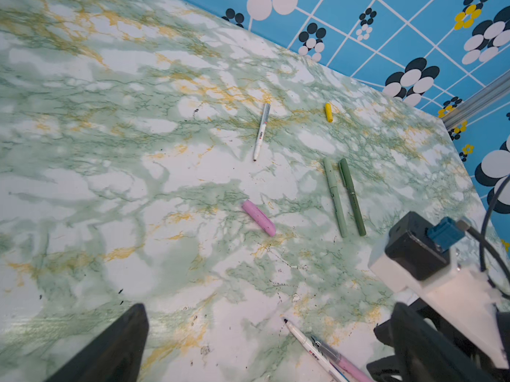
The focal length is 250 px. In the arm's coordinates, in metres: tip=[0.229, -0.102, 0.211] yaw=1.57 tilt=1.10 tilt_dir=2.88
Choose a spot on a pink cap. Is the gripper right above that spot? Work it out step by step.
Pink cap: at (248, 205)
Where the gripper would land: (173, 333)
Error right in the picture ≈ 0.070 m
Error up in the picture ≈ 0.139 m
Picture right, in the arm's axes = (cos(yaw), sin(yaw)) = (cos(1.57), sin(1.57)) = (0.001, 1.000)
Picture up, in the arm's axes = (-sin(yaw), cos(yaw)) = (-1.000, 0.001)
Move = error right * picture right + error up * picture up = 0.070 * (0.001, 1.000) + 0.139 * (-1.000, 0.001) = (-0.139, 0.070) m
Goal = tip + move = (0.229, -0.102) + (-0.139, 0.070) = (0.090, -0.032) m
Distance to move = sqrt((-0.139)^2 + 0.070^2) = 0.156 m
Lined up (within 0.02 m)? 0.156 >= 0.02, so no
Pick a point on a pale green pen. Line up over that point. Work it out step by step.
Pale green pen: at (327, 159)
Where the gripper would land: (173, 333)
Error right in the picture ≈ 0.218 m
Error up in the picture ≈ 0.255 m
Picture right, in the arm's axes = (cos(yaw), sin(yaw)) = (cos(1.57), sin(1.57)) = (0.001, 1.000)
Picture up, in the arm's axes = (-sin(yaw), cos(yaw)) = (-1.000, 0.001)
Move = error right * picture right + error up * picture up = 0.218 * (0.001, 1.000) + 0.255 * (-1.000, 0.001) = (-0.255, 0.218) m
Goal = tip + move = (0.229, -0.102) + (-0.255, 0.218) = (-0.026, 0.116) m
Distance to move = sqrt((-0.255)^2 + 0.218^2) = 0.335 m
Lined up before moving (within 0.02 m)? 0.335 >= 0.02, so no
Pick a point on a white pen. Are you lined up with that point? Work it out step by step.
White pen: at (265, 109)
Where the gripper would land: (173, 333)
Error right in the picture ≈ 0.094 m
Error up in the picture ≈ 0.319 m
Picture right, in the arm's axes = (cos(yaw), sin(yaw)) = (cos(1.57), sin(1.57)) = (0.001, 1.000)
Picture up, in the arm's axes = (-sin(yaw), cos(yaw)) = (-1.000, 0.001)
Move = error right * picture right + error up * picture up = 0.094 * (0.001, 1.000) + 0.319 * (-1.000, 0.001) = (-0.319, 0.094) m
Goal = tip + move = (0.229, -0.102) + (-0.319, 0.094) = (-0.090, -0.008) m
Distance to move = sqrt((-0.319)^2 + 0.094^2) = 0.333 m
Lined up (within 0.02 m)? 0.333 >= 0.02, so no
